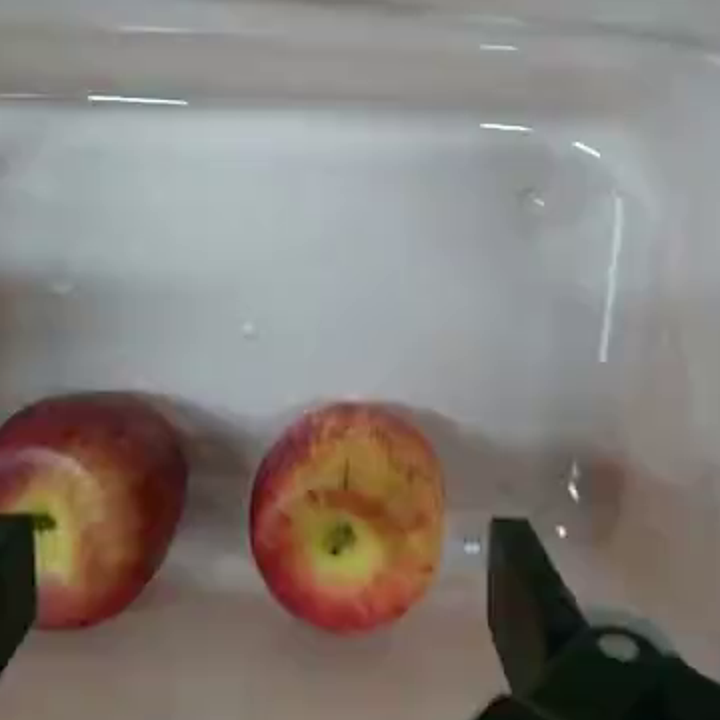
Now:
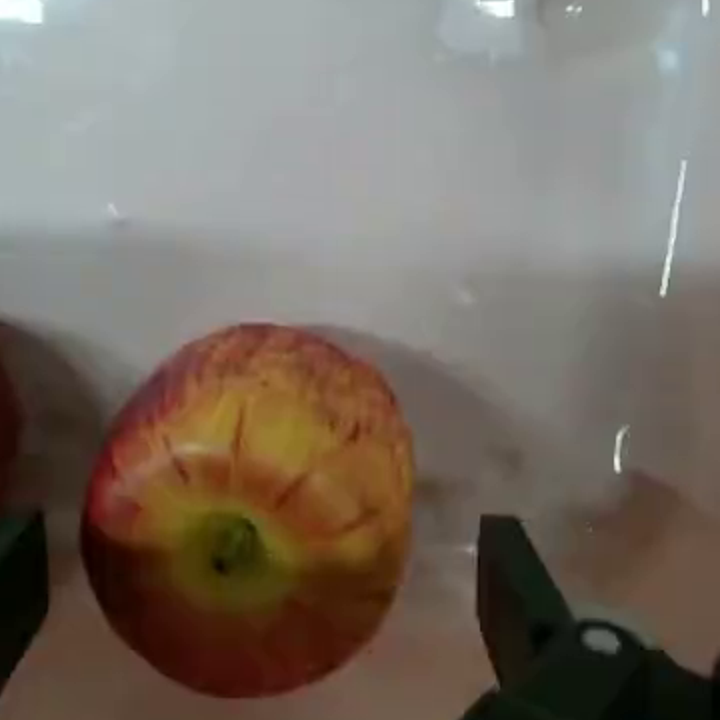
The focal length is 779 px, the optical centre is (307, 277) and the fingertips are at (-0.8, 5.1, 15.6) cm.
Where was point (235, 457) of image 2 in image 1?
[344, 489]
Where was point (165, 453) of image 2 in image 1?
[302, 487]
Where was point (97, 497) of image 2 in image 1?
[261, 512]
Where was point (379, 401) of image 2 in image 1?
[423, 454]
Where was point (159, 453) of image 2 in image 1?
[299, 487]
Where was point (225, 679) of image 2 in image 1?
[337, 620]
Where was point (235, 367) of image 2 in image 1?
[338, 434]
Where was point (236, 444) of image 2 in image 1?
[345, 482]
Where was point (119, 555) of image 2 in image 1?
[275, 548]
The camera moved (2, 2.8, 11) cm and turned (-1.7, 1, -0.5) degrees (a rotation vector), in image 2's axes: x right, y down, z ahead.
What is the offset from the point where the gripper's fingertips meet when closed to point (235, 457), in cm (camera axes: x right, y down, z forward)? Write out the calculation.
Match in image 1: (344, 489)
Lens distortion: small
With the camera's turn undone = (344, 489) rotated by (1.7, -1, 0.5) degrees = (328, 464)
Parallax in x = 328 - 235 = 93 px
Pixels from centre = 328 - 307 = 21 px
Depth = (focal length * move right - pixels from centre * move ahead) / parallax = (779 * 2 - 21 * 11) / 93 = (1558 - 231) / 93 = 1327 / 93 = 14.3 cm
Right of the camera = (x - centre x) * depth / focal length = (235 - 307) * 14.3 / 779 = -1.3 cm
Down from the camera = (y - centre y) * depth / focal length = (457 - 277) * 14.3 / 779 = 3.3 cm
Offset = (right, down, depth) - fingertips = (-1.3, 3.3, 14.3) - (-0.8, 5.1, 15.6) = (-0.5, -1.8, -1.3) cm
Between the fingers? no
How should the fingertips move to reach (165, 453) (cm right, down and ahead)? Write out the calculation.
Match in image 1: (302, 487)
Lens distortion: small
With the camera's turn undone = (302, 487) rotated by (1.7, -1, 0.5) degrees = (287, 462)
Parallax in x = 287 - 165 = 122 px
Pixels from centre = 287 - 307 = -20 px
Depth = (focal length * move right - pixels from centre * move ahead) / parallax = (779 * 2 - (-20) * 11) / 122 = (1558 - (-220)) / 122 = 1778 / 122 = 14.6 cm
Right of the camera = (x - centre x) * depth / focal length = (165 - 307) * 14.6 / 779 = -2.7 cm
Down from the camera = (y - centre y) * depth / focal length = (453 - 277) * 14.6 / 779 = 3.3 cm
Offset = (right, down, depth) - fingertips = (-2.7, 3.3, 14.6) - (-0.8, 5.1, 15.6) = (-1.9, -1.8, -1.0) cm
Between the fingers? no
